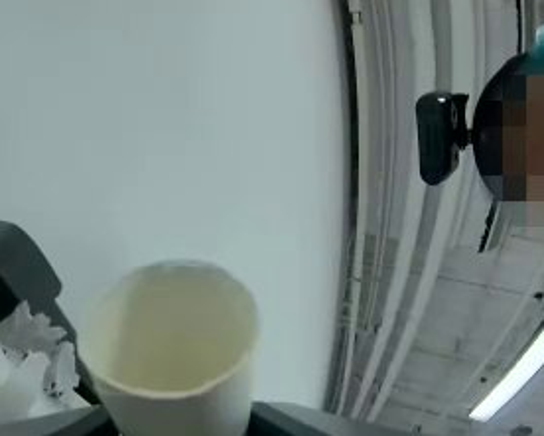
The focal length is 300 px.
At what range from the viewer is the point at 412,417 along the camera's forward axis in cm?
311.6

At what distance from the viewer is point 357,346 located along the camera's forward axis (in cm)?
244.7

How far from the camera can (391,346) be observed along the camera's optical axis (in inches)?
90.62

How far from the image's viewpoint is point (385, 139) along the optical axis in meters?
1.60

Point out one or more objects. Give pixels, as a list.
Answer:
- tube (178, 381)

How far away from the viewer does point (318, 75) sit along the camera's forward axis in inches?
38.61

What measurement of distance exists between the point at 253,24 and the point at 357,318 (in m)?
2.19

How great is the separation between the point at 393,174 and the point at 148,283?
178.5cm

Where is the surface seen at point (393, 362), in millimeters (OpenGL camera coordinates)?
(1040, -1125, -2295)

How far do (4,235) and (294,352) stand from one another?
1136mm

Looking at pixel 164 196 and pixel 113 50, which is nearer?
pixel 113 50

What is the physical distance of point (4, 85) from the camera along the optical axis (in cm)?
15.1

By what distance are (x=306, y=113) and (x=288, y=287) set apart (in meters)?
0.50

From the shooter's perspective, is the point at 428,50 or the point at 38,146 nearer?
the point at 38,146

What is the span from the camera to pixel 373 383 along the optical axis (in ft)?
8.60

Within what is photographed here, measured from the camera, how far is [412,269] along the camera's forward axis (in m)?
1.91

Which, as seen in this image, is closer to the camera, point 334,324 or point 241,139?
point 241,139

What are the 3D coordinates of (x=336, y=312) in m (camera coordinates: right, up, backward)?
(0.459, -0.637, -2.036)
